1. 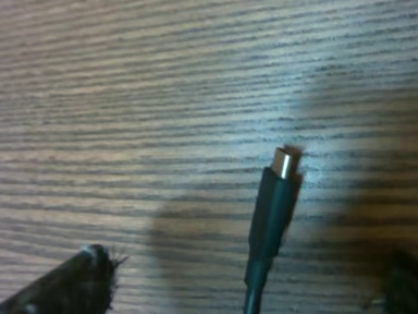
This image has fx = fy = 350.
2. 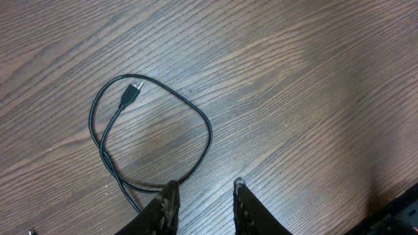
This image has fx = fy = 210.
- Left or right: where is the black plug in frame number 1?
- right
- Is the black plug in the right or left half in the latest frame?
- left
